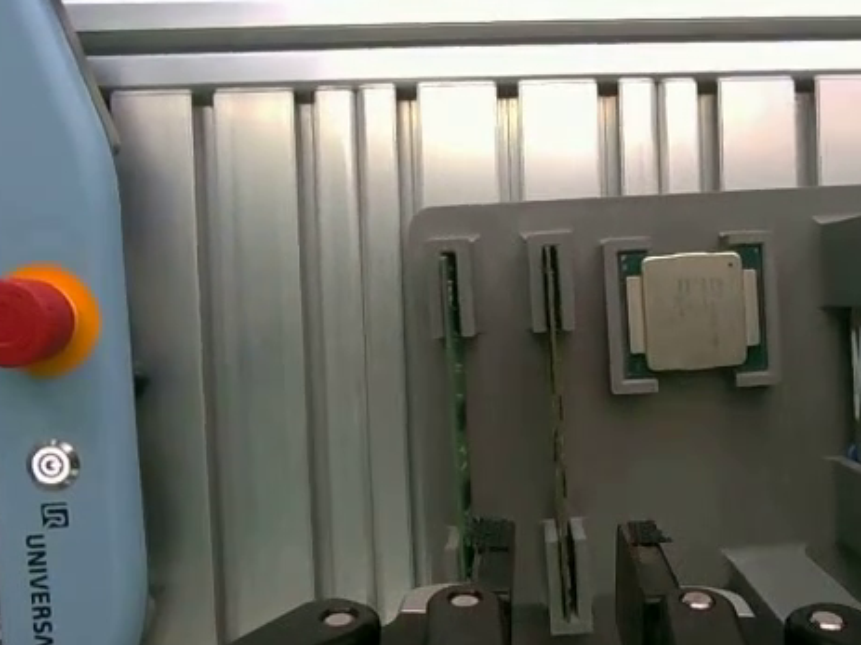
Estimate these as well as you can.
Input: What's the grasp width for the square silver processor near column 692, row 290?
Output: 3.8 centimeters
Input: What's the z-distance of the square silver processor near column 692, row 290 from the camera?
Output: About 27.2 centimeters.
